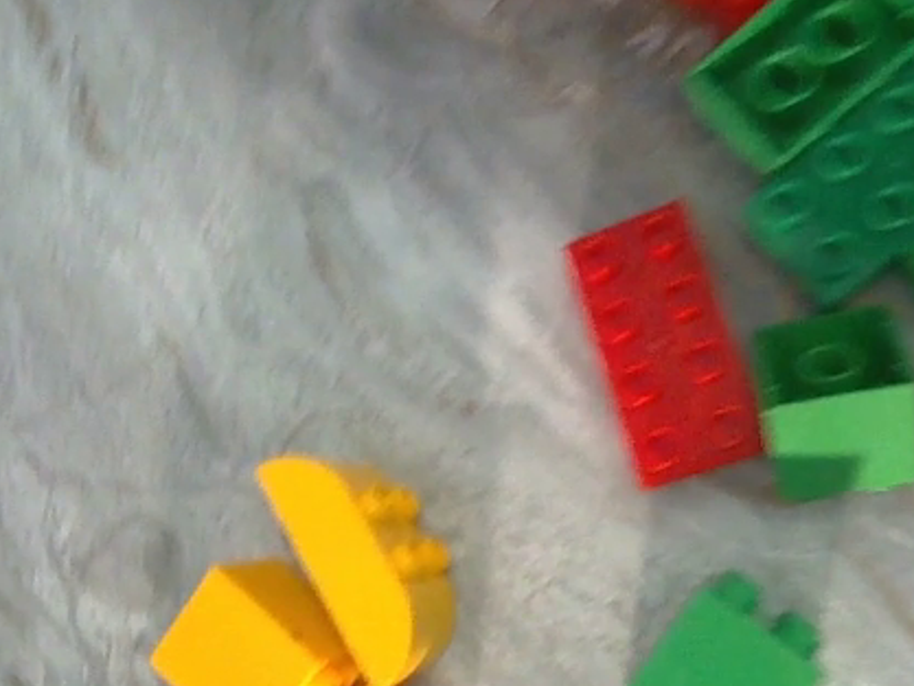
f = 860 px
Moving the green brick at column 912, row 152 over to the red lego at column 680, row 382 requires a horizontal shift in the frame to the left.
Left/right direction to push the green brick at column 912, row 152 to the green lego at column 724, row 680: left.
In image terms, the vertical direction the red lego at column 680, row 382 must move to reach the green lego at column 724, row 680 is down.
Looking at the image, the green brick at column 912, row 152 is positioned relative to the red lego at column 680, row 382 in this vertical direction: up.
